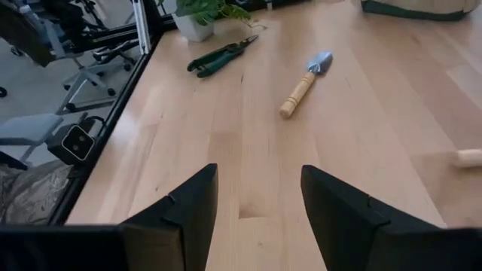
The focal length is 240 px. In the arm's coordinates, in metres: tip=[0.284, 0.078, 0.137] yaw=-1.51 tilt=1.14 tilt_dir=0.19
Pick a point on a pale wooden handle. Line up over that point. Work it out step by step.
Pale wooden handle: at (294, 100)
Where the gripper would land: (295, 268)
Offset right in the image ≈ 0.031 m
Offset up in the image ≈ 0.209 m
Image right, in the arm's axes = (cos(yaw), sin(yaw)) = (cos(-1.51), sin(-1.51)) = (0.061, -0.998)
Image up, in the arm's axes = (-sin(yaw), cos(yaw)) = (0.998, 0.061)
Move = offset right * image right + offset up * image up = 0.031 * (0.061, -0.998) + 0.209 * (0.998, 0.061) = (0.210, -0.018) m
New position = tip + move = (0.284, 0.078) + (0.210, -0.018) = (0.494, 0.060) m
Length of the move = sqrt(0.210^2 + (-0.018)^2) = 0.211 m
Lined up before the move (within 0.02 m)? 0.211 >= 0.02, so no
